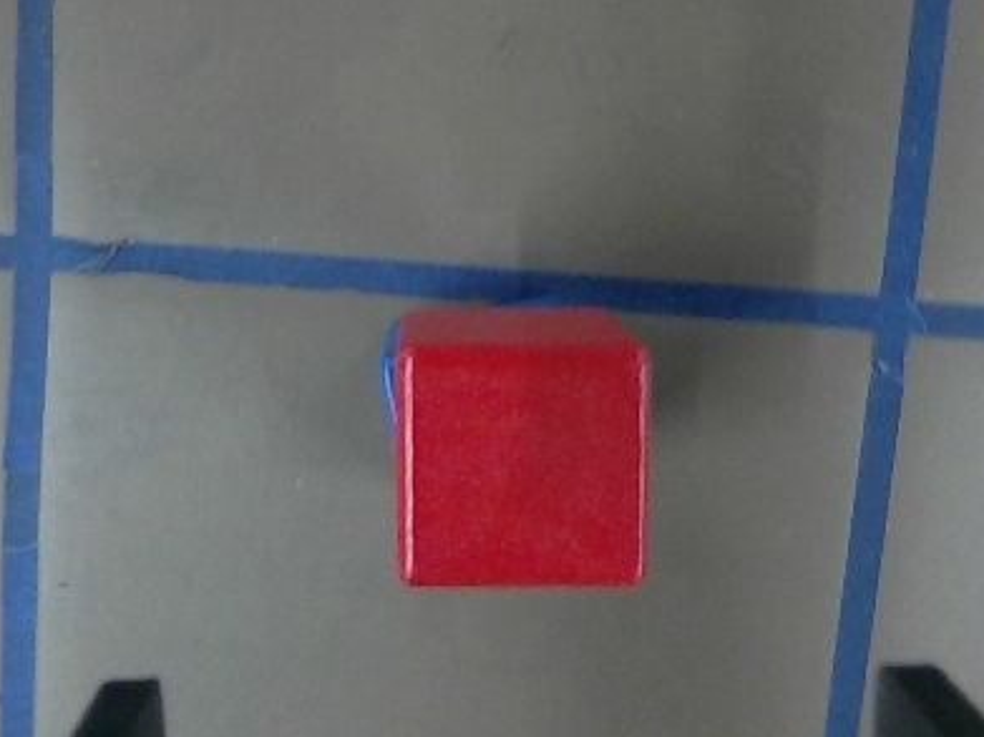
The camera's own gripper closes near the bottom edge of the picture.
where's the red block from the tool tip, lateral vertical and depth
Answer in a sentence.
The fingertips will meet the red block after a gripper-frame move of 0.3 inches to the right, 1.1 inches up and 2.7 inches forward.
